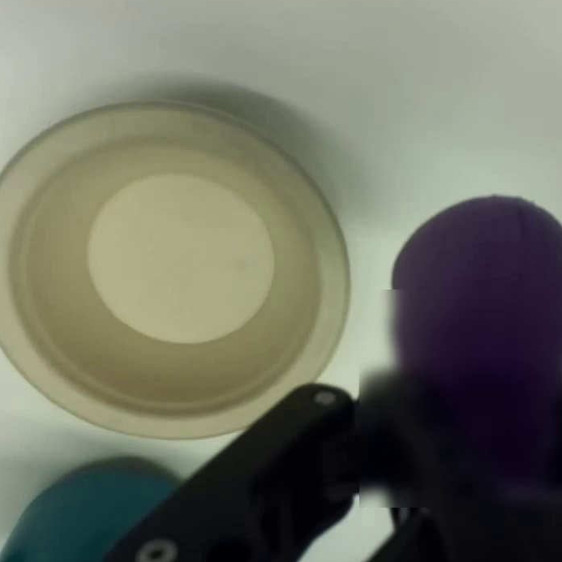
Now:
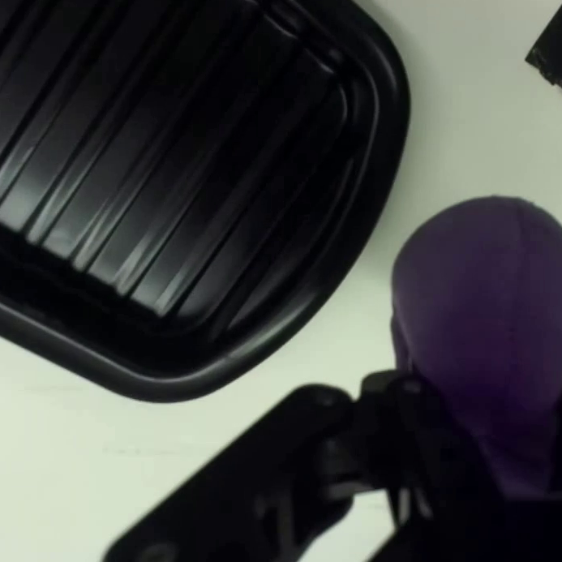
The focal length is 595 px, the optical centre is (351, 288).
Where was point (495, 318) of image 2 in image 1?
moved
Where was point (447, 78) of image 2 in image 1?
out of view
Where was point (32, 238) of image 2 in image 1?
out of view
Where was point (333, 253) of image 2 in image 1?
out of view
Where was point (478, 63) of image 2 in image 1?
out of view
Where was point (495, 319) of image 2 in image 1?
moved
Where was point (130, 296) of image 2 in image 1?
out of view
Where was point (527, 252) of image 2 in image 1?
moved
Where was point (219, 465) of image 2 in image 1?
on the gripper
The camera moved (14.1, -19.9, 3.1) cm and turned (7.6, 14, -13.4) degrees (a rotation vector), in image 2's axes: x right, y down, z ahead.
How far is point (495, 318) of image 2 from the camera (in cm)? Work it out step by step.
In image 1: it moved, so can't triangulate
Estimated depth ≈ 12.3 cm
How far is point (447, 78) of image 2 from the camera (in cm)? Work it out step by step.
In image 1: out of view, so can't triangulate
Estimated depth ≈ 22.6 cm
